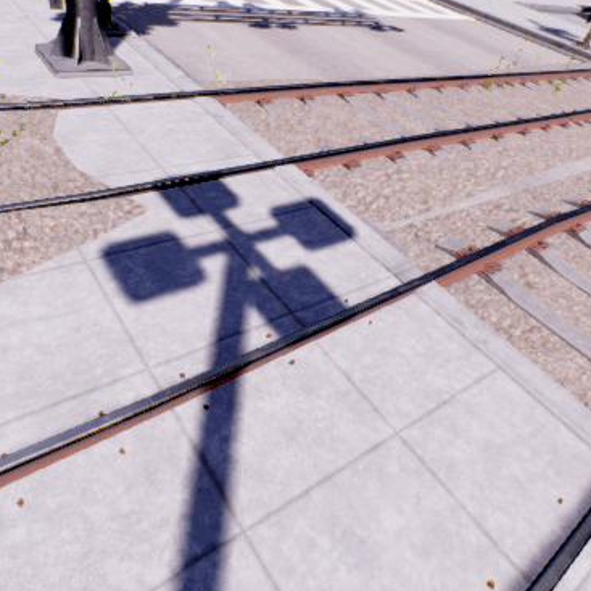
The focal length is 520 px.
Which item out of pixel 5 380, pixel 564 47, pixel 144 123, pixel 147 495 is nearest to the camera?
pixel 147 495

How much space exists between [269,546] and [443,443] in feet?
4.64

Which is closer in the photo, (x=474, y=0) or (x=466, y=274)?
(x=466, y=274)

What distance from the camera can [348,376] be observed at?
3978 mm

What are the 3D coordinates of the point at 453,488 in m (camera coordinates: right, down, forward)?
(1.01, 1.21, 3.48)

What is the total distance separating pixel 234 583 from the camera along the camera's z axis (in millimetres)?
2816

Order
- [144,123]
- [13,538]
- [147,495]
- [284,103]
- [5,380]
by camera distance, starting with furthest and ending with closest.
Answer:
[284,103]
[144,123]
[5,380]
[147,495]
[13,538]

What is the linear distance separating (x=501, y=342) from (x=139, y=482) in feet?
10.3

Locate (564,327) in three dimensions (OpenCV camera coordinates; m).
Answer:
(2.66, 0.29, 5.18)

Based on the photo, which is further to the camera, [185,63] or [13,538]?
[185,63]

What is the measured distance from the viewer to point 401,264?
16.9ft

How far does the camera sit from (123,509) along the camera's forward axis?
2954 millimetres

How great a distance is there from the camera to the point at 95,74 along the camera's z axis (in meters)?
7.06

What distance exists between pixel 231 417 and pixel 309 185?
3264 millimetres

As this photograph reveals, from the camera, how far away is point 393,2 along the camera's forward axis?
713 inches

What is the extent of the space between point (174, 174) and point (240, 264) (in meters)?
1.62

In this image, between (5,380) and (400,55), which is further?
(400,55)

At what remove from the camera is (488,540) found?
3278 mm

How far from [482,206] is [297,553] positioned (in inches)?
216

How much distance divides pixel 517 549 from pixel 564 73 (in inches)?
546

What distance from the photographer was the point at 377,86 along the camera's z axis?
9404 mm

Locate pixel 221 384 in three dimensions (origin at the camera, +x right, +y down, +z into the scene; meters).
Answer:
(-0.52, 0.59, 3.68)

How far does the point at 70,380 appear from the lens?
3449 mm
